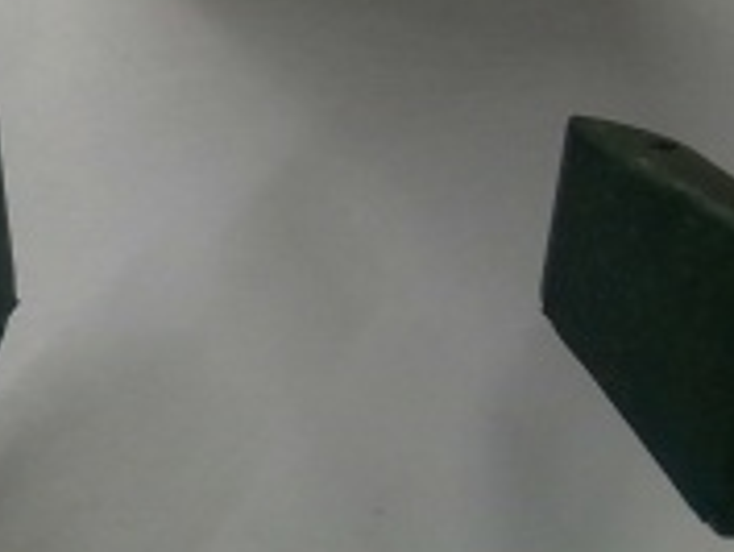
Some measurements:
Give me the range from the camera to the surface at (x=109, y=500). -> 120 millimeters
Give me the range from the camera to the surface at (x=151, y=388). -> 129 millimeters
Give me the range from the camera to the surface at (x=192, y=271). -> 140 millimeters
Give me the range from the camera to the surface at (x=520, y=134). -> 176 millimeters
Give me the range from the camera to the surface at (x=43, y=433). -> 121 millimeters
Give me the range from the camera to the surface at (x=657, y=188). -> 80 millimeters
